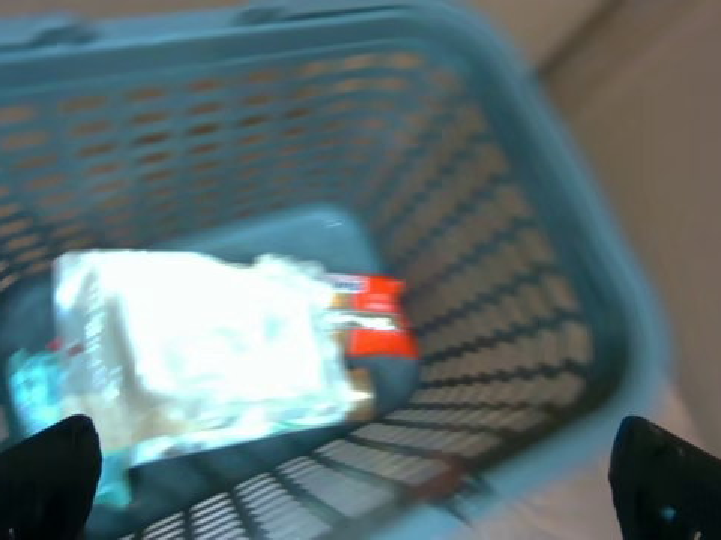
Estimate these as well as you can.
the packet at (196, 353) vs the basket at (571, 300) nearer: the basket
